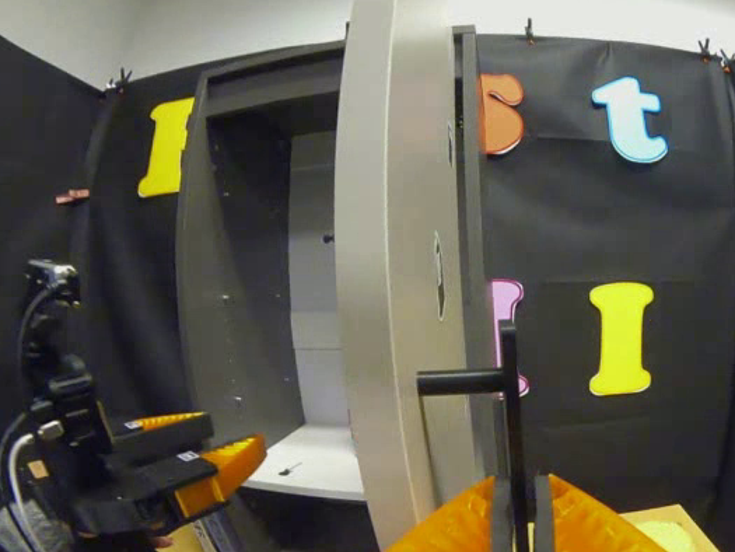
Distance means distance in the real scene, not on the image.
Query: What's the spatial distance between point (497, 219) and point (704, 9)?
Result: 1136 millimetres
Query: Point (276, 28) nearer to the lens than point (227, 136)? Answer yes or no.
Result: no
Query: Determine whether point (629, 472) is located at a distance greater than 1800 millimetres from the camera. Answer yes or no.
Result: no
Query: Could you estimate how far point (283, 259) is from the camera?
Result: 805 millimetres
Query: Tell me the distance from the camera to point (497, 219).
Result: 926 millimetres
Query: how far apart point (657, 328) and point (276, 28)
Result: 1448 millimetres
